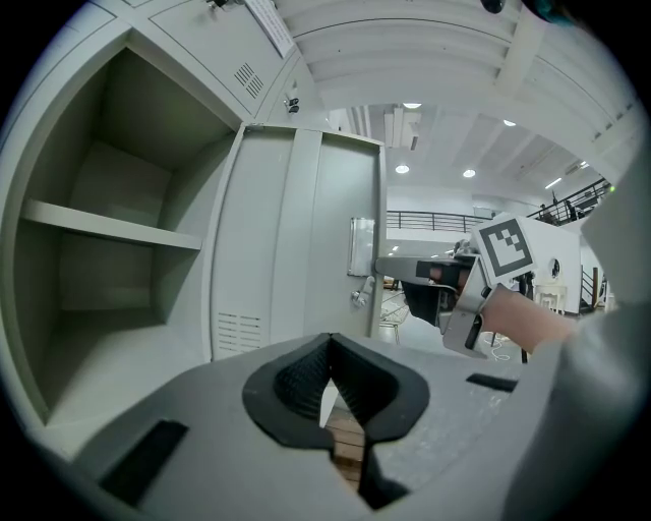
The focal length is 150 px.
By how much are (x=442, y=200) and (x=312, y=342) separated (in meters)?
7.21

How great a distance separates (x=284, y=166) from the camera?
0.683 feet

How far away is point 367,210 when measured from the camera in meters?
0.22

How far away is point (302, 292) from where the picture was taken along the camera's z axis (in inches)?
7.60

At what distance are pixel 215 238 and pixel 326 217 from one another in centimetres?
16.4

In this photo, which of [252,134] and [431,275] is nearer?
[431,275]

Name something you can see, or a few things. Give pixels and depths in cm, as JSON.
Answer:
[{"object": "door", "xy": [304, 235], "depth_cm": 19.9}]

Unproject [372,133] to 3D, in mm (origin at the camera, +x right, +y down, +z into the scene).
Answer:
(1392, -3816, 3795)

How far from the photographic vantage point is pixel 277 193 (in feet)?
0.67

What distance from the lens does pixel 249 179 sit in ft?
0.66

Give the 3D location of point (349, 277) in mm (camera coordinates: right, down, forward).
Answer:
(32, 25, 213)

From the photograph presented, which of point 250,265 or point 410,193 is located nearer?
point 250,265

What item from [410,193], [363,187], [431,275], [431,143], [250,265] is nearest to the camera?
[431,275]

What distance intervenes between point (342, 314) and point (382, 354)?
0.420 feet

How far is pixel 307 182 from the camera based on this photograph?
20.5 cm

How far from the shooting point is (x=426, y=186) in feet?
17.14

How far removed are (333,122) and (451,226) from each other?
5782mm

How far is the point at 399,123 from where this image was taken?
315.2cm
